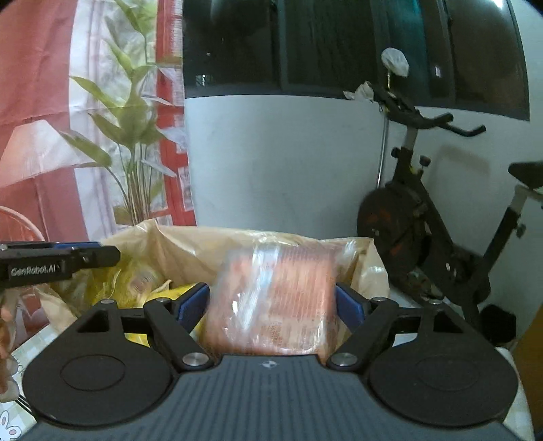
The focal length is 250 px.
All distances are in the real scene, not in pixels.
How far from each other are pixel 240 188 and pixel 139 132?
60.4 cm

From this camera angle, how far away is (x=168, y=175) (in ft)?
2.322

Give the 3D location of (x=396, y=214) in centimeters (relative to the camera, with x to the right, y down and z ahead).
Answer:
(60.1, -4.6, 108.4)

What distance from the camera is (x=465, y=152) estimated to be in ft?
2.952

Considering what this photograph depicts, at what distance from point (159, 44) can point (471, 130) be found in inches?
50.22

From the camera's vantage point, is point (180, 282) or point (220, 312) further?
point (180, 282)

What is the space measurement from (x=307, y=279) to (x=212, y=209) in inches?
40.64

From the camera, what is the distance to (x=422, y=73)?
1.157m

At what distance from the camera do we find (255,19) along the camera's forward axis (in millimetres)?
1052

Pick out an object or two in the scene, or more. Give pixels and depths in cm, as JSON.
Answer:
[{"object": "orange snack pack", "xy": [272, 299], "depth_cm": 11.8}]

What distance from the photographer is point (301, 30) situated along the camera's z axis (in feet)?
3.733

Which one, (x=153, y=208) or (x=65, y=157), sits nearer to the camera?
(x=65, y=157)

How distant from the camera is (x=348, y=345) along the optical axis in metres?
0.063

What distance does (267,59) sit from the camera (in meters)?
1.161

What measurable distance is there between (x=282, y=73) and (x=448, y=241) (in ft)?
3.680

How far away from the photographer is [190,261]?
29.4 centimetres

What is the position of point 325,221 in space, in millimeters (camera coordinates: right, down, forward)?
(312, -15, 1384)

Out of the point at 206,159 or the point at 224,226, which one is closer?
the point at 206,159
